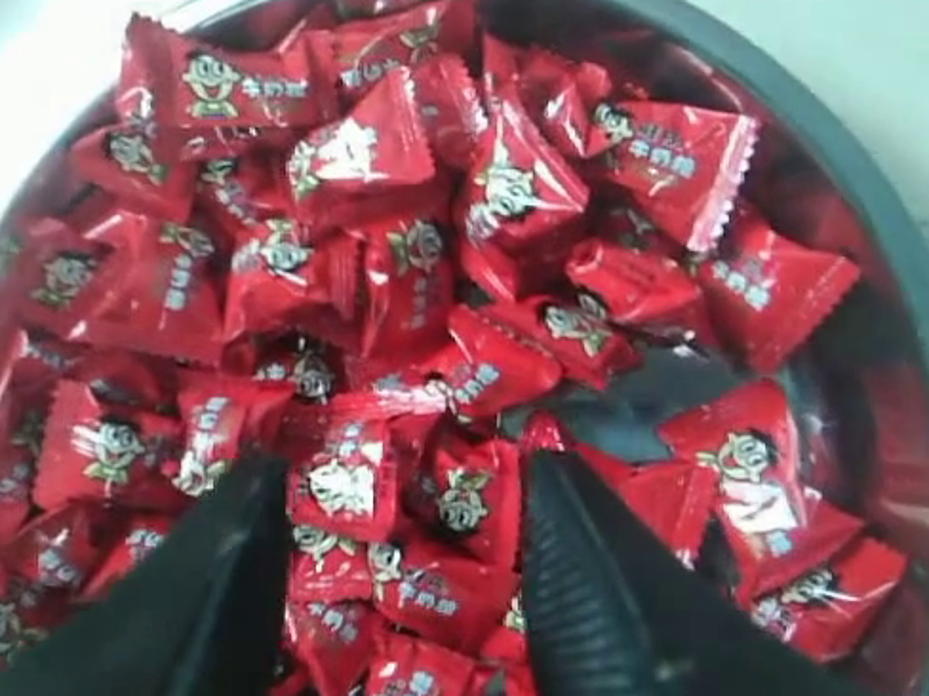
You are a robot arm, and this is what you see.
- lateral correction for the red candy at column 678, row 154 (centimetres; count right as positive): +5.9
- the red candy at column 678, row 154 approach depth from the gripper tips (centimetres): 9.7
- wrist cam up-down from the gripper axis to the red candy at column 678, row 154 (centimetres; positive means down): -2.3
